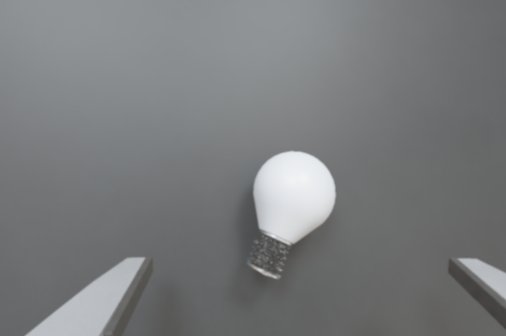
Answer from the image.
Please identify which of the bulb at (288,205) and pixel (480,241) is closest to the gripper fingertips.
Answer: The bulb at (288,205)
